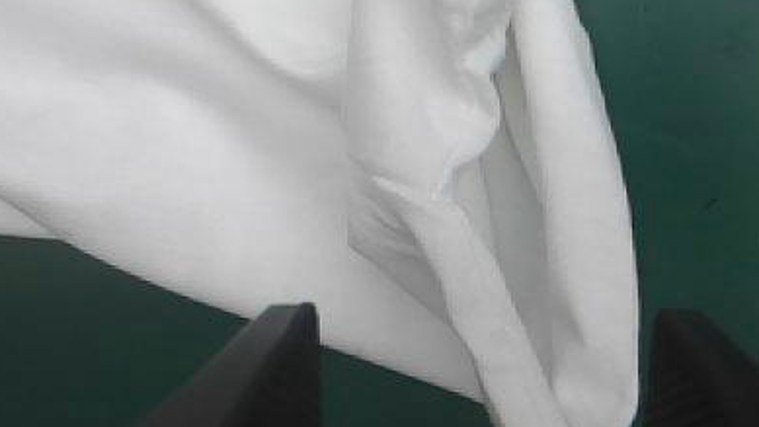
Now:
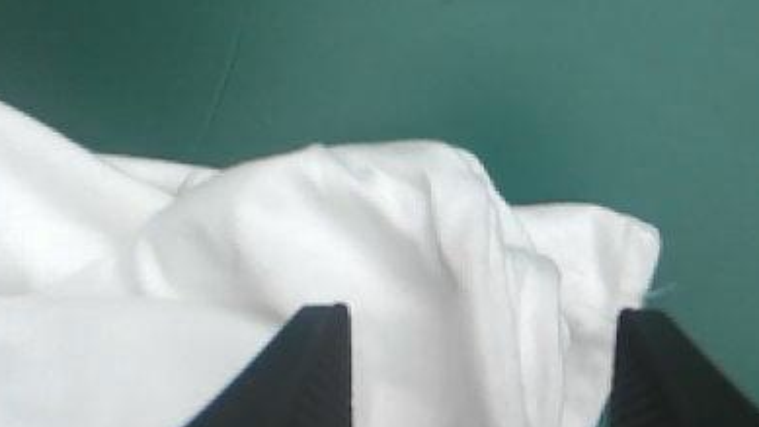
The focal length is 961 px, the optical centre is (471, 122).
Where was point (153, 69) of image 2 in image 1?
out of view
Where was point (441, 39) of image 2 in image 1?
out of view
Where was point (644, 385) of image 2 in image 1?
on the gripper
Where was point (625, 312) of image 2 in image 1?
on the gripper
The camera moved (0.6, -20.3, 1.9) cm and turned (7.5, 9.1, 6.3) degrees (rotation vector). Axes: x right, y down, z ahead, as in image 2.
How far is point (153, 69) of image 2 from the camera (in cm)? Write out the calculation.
Same point in image 1: out of view, so can't triangulate
Depth by eye: about 24.0 cm
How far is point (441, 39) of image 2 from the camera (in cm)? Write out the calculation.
Same point in image 1: out of view, so can't triangulate
Depth by eye: about 24.0 cm
